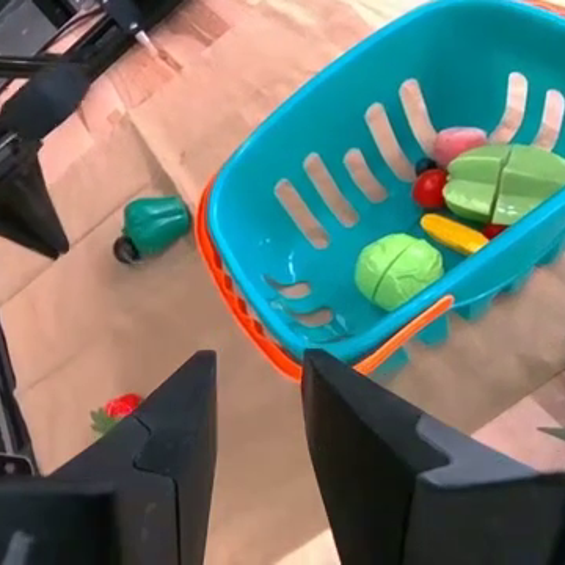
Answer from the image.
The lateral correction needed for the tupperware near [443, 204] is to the right.
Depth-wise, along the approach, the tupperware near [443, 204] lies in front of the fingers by 0.24 m.
